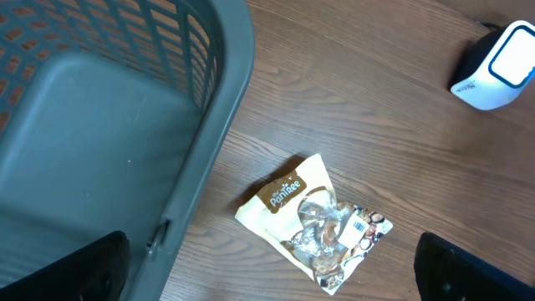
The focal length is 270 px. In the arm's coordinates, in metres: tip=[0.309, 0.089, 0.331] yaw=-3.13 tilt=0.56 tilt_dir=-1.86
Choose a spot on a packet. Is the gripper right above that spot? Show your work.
Packet: pixel (322, 231)
Where the gripper would land: (228, 188)
Error right in the picture ≈ 0.142 m
Error up in the picture ≈ -0.063 m
Picture right, in the arm's axes = (cos(yaw), sin(yaw)) = (cos(-3.13), sin(-3.13)) = (-1.000, -0.012)
Picture up, in the arm's axes = (-sin(yaw), cos(yaw)) = (0.012, -1.000)
Move = error right · picture right + error up · picture up = 0.142 · (-1.000, -0.012) + (-0.063) · (0.012, -1.000) = (-0.143, 0.061) m
New position = tip + move = (0.309, 0.089) + (-0.143, 0.061) = (0.166, 0.150) m
Length of the move = √((-0.143)² + 0.061²) = 0.155 m
Lined up (within 0.02 m)? 0.155 ≥ 0.02, so no
